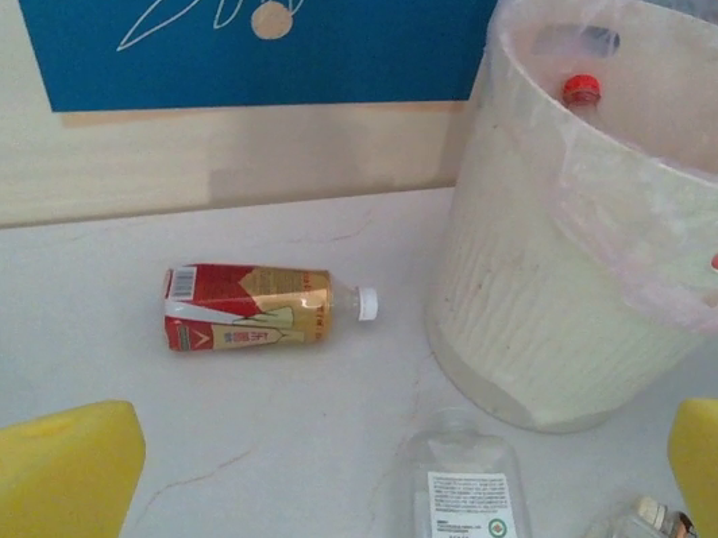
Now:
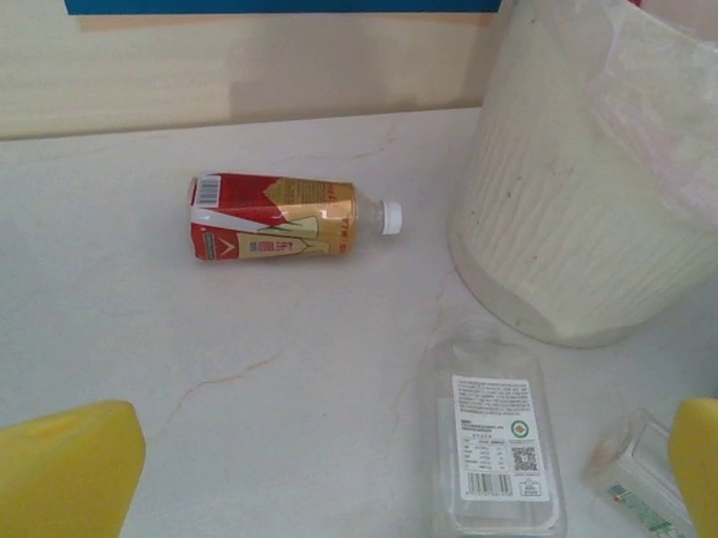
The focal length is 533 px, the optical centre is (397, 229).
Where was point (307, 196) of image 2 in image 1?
[282, 285]
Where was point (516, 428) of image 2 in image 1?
[493, 527]
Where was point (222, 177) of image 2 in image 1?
[197, 268]
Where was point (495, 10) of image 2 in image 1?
[466, 98]
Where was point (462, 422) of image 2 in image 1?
[438, 523]
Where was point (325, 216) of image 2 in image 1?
[301, 304]
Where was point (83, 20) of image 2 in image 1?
[66, 117]
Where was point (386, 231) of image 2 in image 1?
[362, 317]
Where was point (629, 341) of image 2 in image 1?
[608, 425]
